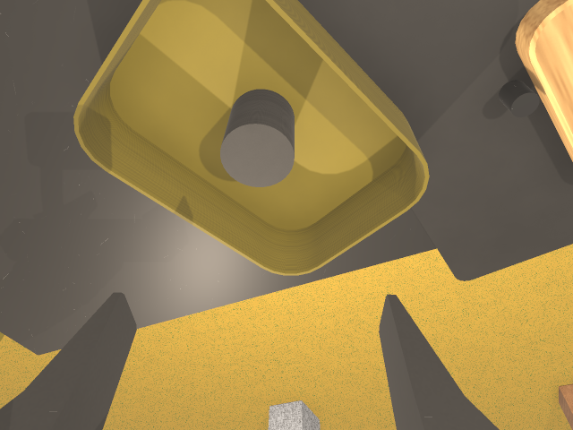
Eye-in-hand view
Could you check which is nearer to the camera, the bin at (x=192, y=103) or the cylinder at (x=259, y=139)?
cylinder
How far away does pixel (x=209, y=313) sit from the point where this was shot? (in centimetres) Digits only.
157.6
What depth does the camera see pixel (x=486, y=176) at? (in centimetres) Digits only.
38.5
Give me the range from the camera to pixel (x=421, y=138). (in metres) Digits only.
0.359
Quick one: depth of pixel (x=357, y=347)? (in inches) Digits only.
67.7
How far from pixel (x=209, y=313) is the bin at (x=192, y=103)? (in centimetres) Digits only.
135.3
